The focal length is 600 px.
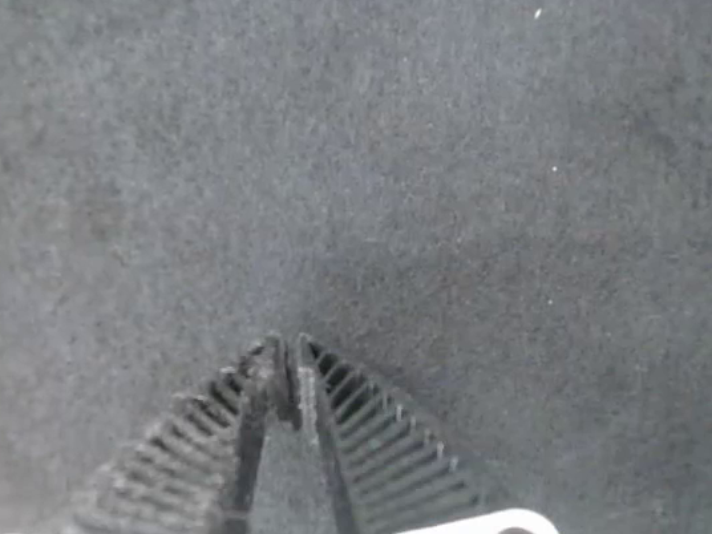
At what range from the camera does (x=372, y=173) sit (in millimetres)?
126

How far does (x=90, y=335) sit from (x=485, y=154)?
0.301 feet

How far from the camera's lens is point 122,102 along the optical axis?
0.12 metres

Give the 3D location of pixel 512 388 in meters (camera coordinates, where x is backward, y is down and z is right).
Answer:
(-0.135, 0.027, 0.035)

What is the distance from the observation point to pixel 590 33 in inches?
4.91

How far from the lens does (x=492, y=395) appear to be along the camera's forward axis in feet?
0.44

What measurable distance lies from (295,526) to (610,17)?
12.9 cm

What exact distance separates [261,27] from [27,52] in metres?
0.05

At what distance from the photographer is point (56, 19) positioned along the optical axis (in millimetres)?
118

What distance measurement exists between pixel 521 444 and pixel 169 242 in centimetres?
9.0

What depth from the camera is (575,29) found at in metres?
0.12

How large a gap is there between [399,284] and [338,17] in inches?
2.19

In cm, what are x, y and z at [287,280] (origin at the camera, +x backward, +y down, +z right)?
(-12.8, 0.3, -1.5)

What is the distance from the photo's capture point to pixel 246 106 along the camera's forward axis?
0.402 feet

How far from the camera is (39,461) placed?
131mm

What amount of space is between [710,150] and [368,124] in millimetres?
71

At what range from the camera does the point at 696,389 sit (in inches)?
5.39

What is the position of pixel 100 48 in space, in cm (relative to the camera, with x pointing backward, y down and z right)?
(-11.9, -4.3, -5.1)
